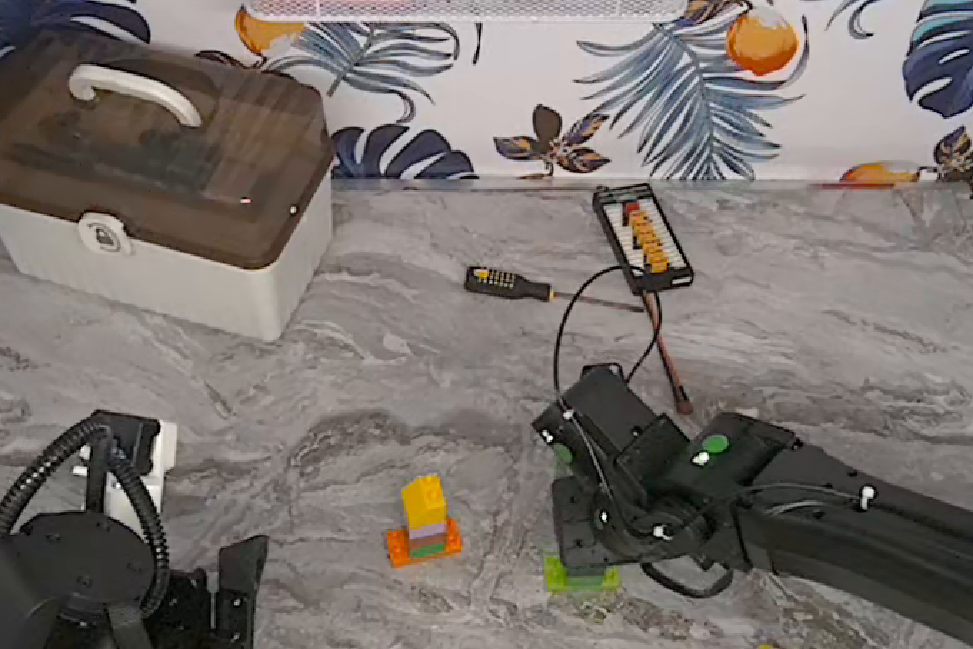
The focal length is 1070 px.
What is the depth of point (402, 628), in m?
0.91
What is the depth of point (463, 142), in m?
1.23
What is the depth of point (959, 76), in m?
1.15
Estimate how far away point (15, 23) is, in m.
1.09
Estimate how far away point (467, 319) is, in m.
1.12
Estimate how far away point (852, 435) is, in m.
1.04
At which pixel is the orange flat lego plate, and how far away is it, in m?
(442, 541), 0.940 m
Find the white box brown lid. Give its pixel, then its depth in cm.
(175, 176), 100.7 cm
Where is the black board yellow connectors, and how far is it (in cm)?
(642, 232), 116.7 cm
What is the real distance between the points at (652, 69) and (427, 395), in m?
0.43
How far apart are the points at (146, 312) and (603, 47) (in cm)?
55.7
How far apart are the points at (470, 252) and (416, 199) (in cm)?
10.4
